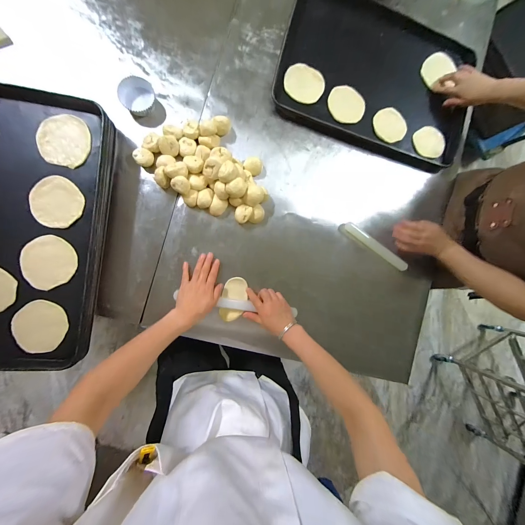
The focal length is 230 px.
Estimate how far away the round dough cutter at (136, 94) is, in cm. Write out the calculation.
Opposite edges: (136, 76), (136, 117)
Real size across the view ≈ 10.1 cm
Apparent size = 117 − 76 = 41 px
Distance from the camera = focal length × real size / apparent size = 230 × 10.1 / 41 = 56.7 cm
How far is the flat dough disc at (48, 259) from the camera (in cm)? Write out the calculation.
Opposite edges: (19, 262), (78, 262)
Real size across the view ≈ 13.1 cm
Apparent size = 78 − 19 = 59 px
Distance from the camera = focal length × real size / apparent size = 230 × 13.1 / 59 = 51.1 cm
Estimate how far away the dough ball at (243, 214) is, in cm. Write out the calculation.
Opposite edges: (243, 204), (243, 224)
Real size across the view ≈ 5.4 cm
Apparent size = 224 − 204 = 20 px
Distance from the camera = focal length × real size / apparent size = 230 × 5.4 / 20 = 62.1 cm
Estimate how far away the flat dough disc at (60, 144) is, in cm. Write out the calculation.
Opposite edges: (35, 140), (91, 140)
Real size across the view ≈ 12.9 cm
Apparent size = 91 − 35 = 56 px
Distance from the camera = focal length × real size / apparent size = 230 × 12.9 / 56 = 53.0 cm
